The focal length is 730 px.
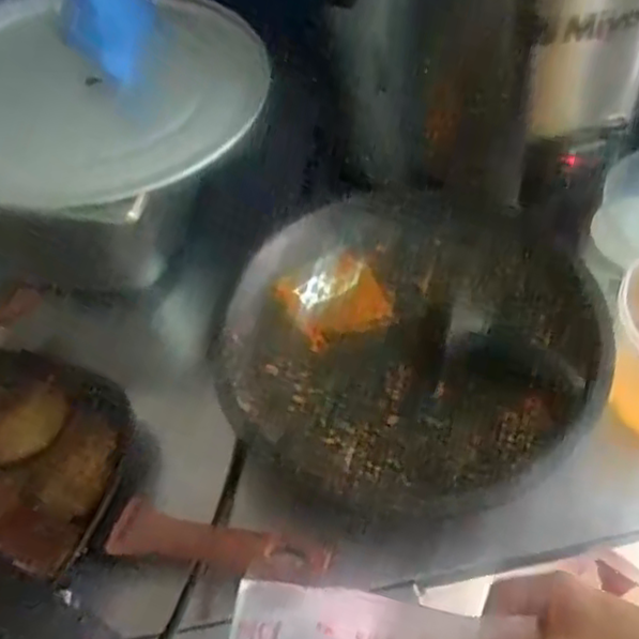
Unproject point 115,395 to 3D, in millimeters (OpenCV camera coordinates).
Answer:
(-183, 71, 694)

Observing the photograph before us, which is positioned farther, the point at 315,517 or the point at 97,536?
the point at 97,536

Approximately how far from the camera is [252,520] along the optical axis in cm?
57.7

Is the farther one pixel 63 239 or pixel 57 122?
pixel 57 122

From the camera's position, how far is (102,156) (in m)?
0.97

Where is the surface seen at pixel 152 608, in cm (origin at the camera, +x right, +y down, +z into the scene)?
(-13.0, 23.1, 59.3)

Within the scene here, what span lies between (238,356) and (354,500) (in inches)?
6.45

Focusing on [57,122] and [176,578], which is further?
[57,122]

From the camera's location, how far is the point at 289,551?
571 millimetres

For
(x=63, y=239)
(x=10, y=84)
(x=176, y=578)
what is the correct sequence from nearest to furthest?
(x=176, y=578) → (x=63, y=239) → (x=10, y=84)

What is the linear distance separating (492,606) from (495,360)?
0.22 meters

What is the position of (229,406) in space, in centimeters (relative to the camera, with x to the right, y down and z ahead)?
(-7.1, 7.1, 60.4)

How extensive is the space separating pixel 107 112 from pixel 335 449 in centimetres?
54.3

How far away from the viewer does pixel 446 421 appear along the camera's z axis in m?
0.62

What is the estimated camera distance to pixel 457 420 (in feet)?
2.04

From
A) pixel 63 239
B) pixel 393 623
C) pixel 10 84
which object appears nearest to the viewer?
pixel 393 623

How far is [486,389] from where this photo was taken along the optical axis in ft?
2.06

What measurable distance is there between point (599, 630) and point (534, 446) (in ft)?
0.51

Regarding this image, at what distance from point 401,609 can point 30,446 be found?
0.36 metres

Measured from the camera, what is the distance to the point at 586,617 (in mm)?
446

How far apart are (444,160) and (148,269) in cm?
33.4

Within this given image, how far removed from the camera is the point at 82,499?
25.64 inches

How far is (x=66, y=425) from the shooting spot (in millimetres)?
682
